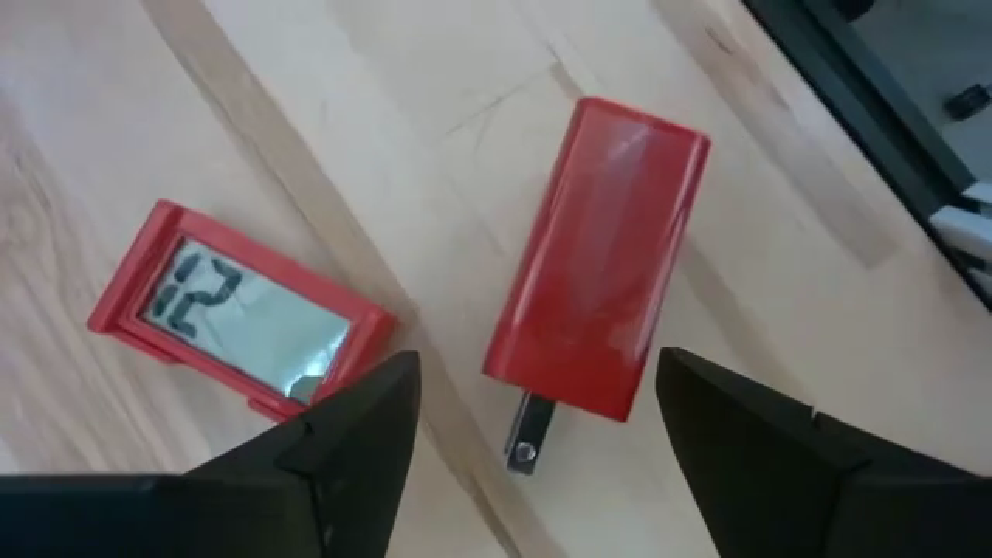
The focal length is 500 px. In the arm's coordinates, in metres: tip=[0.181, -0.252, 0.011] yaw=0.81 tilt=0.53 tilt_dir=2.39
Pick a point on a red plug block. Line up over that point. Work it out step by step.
Red plug block: at (597, 254)
Going straight down, the gripper lands at: (546, 371)
Gap right in the picture ≈ 0.006 m
Gap up in the picture ≈ 0.018 m
Picture right, in the arm's axes = (cos(yaw), sin(yaw)) = (cos(0.81), sin(0.81)) = (0.689, 0.724)
Picture up, in the arm's axes = (-sin(yaw), cos(yaw)) = (-0.724, 0.689)
Move = gap right × picture right + gap up × picture up = 0.006 × (0.689, 0.724) + 0.018 × (-0.724, 0.689) = (-0.009, 0.017) m
Goal = tip + move = (0.181, -0.252) + (-0.009, 0.017) = (0.172, -0.235) m
Distance to move = √((-0.009)² + 0.017²) = 0.019 m
Lined up to begin with (within 0.02 m)? 0.019 < 0.02, so yes
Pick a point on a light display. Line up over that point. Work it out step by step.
Light display: at (233, 310)
Going straight down, the gripper lands at: (546, 371)
Gap right in the picture ≈ -0.075 m
Gap up in the picture ≈ 0.015 m
Picture right, in the arm's axes = (cos(yaw), sin(yaw)) = (cos(0.81), sin(0.81)) = (0.689, 0.724)
Picture up, in the arm's axes = (-sin(yaw), cos(yaw)) = (-0.724, 0.689)
Move = gap right × picture right + gap up × picture up = -0.075 × (0.689, 0.724) + 0.015 × (-0.724, 0.689) = (-0.063, -0.044) m
Goal = tip + move = (0.181, -0.252) + (-0.063, -0.044) = (0.118, -0.296) m
Distance to move = √((-0.063)² + (-0.044)²) = 0.077 m
Lined up to begin with (within 0.02 m)? 0.077 ≥ 0.02, so no
